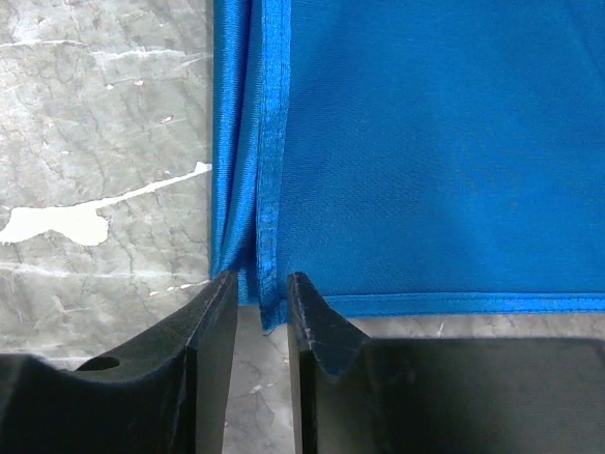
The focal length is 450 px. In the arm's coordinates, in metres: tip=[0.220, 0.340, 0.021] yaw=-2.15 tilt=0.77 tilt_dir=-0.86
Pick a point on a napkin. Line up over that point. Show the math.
Napkin: at (476, 135)
Spot straight below the gripper: (260, 280)
Gap right in the picture ≈ 0.086 m
Gap up in the picture ≈ 0.049 m
Picture right, in the arm's axes = (cos(yaw), sin(yaw)) = (cos(-2.15), sin(-2.15)) = (-0.547, -0.837)
Picture up, in the arm's axes = (-sin(yaw), cos(yaw)) = (0.837, -0.547)
Move = gap right · picture right + gap up · picture up = 0.086 · (-0.547, -0.837) + 0.049 · (0.837, -0.547) = (-0.006, -0.099) m
New position = tip + move = (0.220, 0.340) + (-0.006, -0.099) = (0.214, 0.241) m
Distance to move = √((-0.006)² + (-0.099)²) = 0.099 m
Lined up already (within 0.02 m)? 0.099 ≥ 0.02, so no
